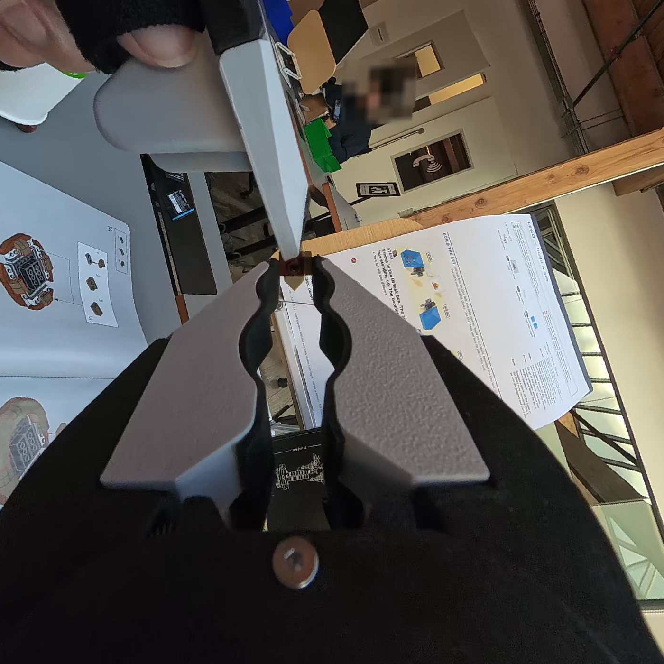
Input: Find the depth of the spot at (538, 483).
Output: 6.9 centimeters
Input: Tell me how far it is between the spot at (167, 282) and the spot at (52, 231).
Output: 16.3 centimeters
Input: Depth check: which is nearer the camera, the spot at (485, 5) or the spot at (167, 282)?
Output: the spot at (167, 282)
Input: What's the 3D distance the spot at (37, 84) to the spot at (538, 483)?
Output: 42.5 centimeters
